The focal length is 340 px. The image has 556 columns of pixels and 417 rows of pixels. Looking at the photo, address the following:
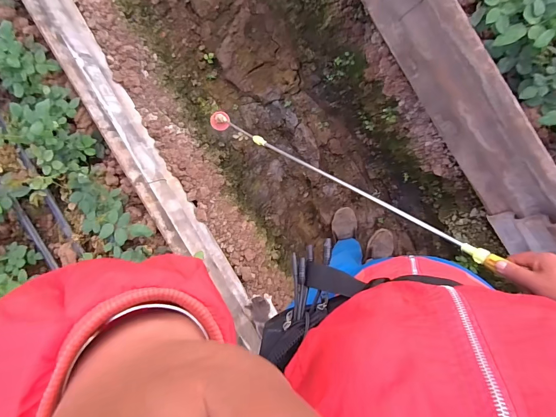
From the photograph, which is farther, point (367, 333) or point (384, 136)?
point (384, 136)

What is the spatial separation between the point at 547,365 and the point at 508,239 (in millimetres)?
932

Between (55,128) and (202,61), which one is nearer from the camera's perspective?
(55,128)

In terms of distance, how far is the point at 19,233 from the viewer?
965mm

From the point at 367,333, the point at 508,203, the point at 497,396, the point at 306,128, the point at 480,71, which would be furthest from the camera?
the point at 306,128

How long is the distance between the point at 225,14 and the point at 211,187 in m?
0.70

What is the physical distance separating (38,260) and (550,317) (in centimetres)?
112.0

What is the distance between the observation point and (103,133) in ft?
2.84

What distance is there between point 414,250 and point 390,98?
0.58 meters

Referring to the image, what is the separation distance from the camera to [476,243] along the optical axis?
111.1 centimetres

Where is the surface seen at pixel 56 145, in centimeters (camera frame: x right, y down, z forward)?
(-50.5, -14.3, 76.7)

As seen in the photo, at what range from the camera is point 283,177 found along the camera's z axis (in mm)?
1360

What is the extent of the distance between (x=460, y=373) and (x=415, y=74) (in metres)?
0.97

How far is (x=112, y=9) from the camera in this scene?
1192 millimetres

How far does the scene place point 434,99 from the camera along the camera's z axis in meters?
0.97

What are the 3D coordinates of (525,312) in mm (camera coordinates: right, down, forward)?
(177, 74, 241)

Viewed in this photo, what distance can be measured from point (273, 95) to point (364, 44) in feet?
1.31

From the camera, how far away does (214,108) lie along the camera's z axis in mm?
1345

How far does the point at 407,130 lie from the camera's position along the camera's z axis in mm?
1114

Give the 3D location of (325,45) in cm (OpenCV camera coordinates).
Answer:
(17.2, -58.6, 121.1)

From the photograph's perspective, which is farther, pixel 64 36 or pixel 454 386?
pixel 64 36

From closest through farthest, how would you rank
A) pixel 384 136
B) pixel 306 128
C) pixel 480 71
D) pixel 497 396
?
pixel 497 396 → pixel 480 71 → pixel 384 136 → pixel 306 128

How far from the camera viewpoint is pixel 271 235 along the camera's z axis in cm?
129.3
